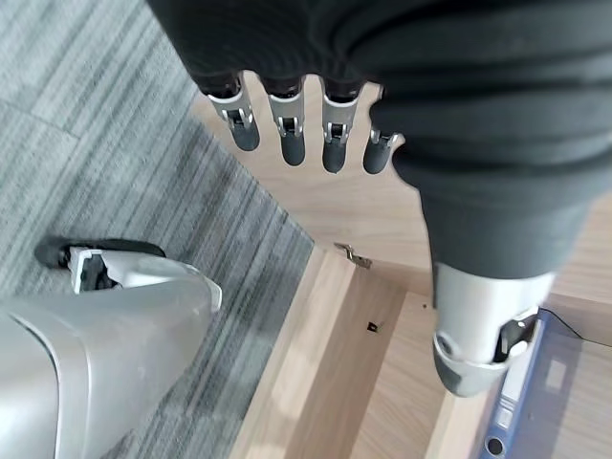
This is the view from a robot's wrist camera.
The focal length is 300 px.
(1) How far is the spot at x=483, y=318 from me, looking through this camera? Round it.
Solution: 0.07m
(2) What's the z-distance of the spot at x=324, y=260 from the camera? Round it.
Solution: 0.73m
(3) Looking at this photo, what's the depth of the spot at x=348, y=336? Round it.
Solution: 0.80m
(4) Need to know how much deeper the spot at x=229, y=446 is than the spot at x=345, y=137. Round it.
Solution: 0.55m
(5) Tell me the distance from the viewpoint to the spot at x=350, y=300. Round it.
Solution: 0.79m
